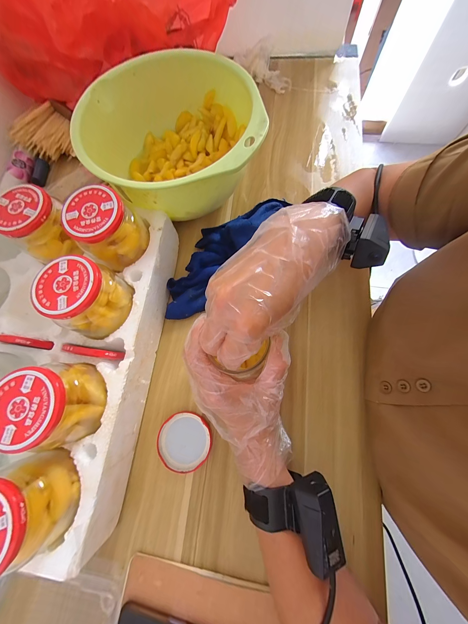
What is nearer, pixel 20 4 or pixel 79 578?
pixel 79 578

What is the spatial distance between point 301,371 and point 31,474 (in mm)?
315

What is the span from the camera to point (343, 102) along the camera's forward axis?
47.0 centimetres

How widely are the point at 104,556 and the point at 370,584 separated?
1.010 feet

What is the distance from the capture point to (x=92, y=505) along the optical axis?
0.732 feet

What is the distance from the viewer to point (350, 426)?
0.289 metres

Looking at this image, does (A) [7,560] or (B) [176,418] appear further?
(B) [176,418]

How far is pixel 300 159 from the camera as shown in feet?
1.370

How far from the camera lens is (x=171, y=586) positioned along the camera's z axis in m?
0.254

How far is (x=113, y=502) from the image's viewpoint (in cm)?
25.8

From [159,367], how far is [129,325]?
3.33 inches

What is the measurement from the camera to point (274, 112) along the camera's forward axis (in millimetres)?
453

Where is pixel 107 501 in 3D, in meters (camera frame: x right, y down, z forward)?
(-0.141, 0.212, 0.248)

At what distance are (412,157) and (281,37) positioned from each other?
1.333 metres

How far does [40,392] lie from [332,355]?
0.338 m

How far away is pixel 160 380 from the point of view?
0.320 m

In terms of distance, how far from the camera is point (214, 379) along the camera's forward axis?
210 mm

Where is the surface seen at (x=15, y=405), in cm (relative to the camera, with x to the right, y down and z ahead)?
(-19.5, 8.4, 19.8)

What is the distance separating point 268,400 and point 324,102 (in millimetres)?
595

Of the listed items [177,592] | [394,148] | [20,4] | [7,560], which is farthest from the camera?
[394,148]

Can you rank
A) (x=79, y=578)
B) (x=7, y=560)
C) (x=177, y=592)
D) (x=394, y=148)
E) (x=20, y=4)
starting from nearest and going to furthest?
1. (x=7, y=560)
2. (x=79, y=578)
3. (x=177, y=592)
4. (x=20, y=4)
5. (x=394, y=148)

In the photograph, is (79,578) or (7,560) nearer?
(7,560)

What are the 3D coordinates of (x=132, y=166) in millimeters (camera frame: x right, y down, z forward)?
(-180, -259, 395)
